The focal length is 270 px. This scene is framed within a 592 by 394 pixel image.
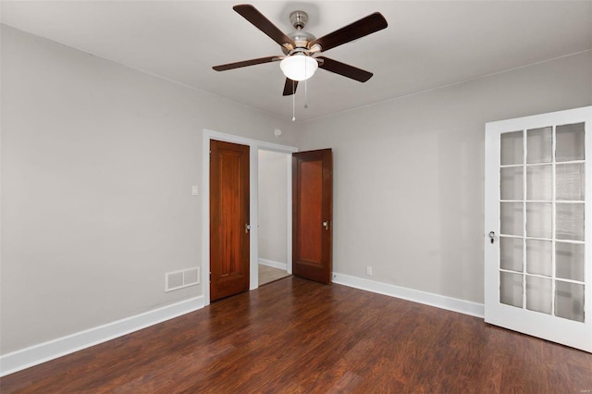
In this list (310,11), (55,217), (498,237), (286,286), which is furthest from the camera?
(286,286)

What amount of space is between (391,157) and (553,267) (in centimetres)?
210

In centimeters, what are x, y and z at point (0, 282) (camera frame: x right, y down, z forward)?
(-233, 68, 212)

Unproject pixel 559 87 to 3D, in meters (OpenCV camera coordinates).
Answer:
(2.66, -1.11, 2.72)

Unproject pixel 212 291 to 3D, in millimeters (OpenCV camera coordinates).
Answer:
(-1108, 1255, 3562)

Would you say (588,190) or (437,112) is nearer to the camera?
(588,190)

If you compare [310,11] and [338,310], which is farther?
[338,310]

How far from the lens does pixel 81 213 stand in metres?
2.53

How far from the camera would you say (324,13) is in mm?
1988

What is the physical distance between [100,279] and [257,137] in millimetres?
2670

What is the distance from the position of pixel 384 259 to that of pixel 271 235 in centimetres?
240

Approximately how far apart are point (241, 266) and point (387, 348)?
2.21 m

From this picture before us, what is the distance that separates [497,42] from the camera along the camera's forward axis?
2.40 metres

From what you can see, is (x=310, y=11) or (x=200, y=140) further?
(x=200, y=140)

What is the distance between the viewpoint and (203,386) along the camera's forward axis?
2.01m

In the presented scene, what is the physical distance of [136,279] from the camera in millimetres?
2883

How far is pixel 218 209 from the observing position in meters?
3.65

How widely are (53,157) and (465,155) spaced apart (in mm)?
4280

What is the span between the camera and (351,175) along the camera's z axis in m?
4.27

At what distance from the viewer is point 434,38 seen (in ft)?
7.64

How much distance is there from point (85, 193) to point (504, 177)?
14.0ft

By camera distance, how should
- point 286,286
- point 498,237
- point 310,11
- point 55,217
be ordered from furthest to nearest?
point 286,286 → point 498,237 → point 55,217 → point 310,11

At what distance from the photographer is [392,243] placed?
383 cm
